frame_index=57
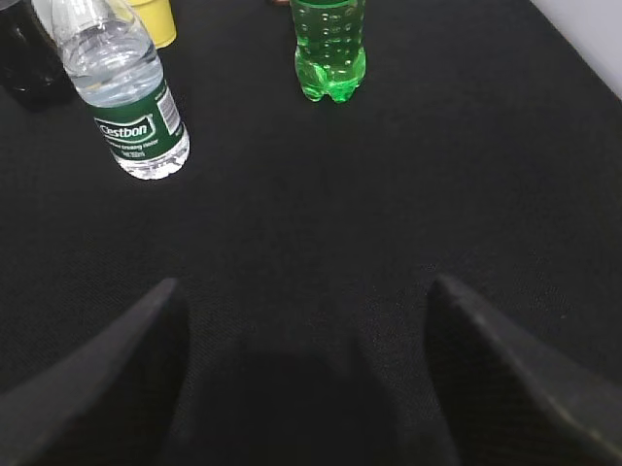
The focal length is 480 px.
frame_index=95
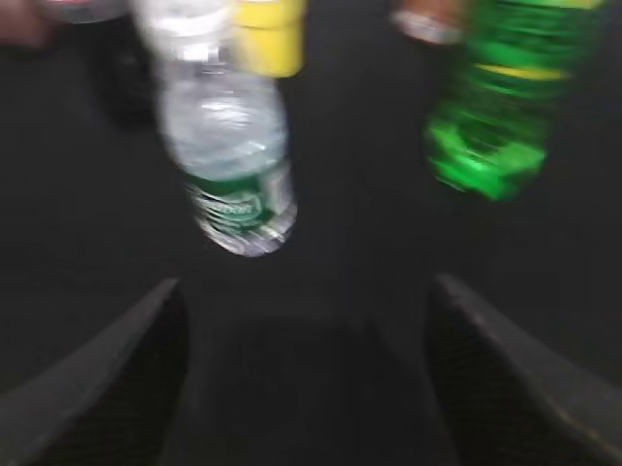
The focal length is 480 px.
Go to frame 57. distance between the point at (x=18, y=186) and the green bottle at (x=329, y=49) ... 26 cm
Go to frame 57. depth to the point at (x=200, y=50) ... 46 cm
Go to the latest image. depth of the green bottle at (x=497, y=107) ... 26 cm
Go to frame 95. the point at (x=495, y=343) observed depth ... 9 cm
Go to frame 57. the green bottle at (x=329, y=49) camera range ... 38 cm
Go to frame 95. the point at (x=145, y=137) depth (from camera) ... 35 cm
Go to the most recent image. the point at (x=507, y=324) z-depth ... 9 cm
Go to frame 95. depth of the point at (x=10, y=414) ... 7 cm
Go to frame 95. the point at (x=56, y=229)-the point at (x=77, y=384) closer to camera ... the point at (x=77, y=384)
